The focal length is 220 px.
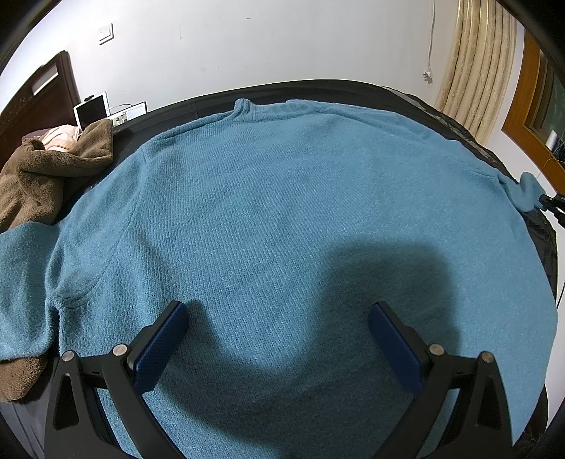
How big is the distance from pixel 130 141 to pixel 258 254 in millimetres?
294

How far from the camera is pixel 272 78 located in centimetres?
74.4

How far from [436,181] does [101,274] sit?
32.2 centimetres

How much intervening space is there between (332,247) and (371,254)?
0.027 m

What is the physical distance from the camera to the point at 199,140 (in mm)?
218

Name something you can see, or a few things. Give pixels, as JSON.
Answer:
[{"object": "white tablet", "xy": [91, 112]}]

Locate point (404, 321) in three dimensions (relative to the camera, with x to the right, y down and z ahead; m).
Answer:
(0.074, 0.047, 0.107)

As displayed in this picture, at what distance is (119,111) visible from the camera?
0.532m

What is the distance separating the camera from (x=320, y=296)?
118 millimetres

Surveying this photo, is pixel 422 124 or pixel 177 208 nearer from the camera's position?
pixel 177 208

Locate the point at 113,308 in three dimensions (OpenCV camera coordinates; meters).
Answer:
(-0.105, 0.042, 0.105)

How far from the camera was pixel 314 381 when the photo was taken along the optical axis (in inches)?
3.59

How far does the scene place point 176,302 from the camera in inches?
4.11

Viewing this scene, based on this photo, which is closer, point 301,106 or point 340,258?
point 340,258

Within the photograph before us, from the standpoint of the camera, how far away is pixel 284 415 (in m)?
0.081

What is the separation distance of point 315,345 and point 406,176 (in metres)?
0.184

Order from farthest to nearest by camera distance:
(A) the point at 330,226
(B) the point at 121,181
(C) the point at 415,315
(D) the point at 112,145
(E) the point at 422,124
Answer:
(E) the point at 422,124 > (D) the point at 112,145 > (B) the point at 121,181 > (A) the point at 330,226 > (C) the point at 415,315

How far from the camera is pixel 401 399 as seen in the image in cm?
8.1
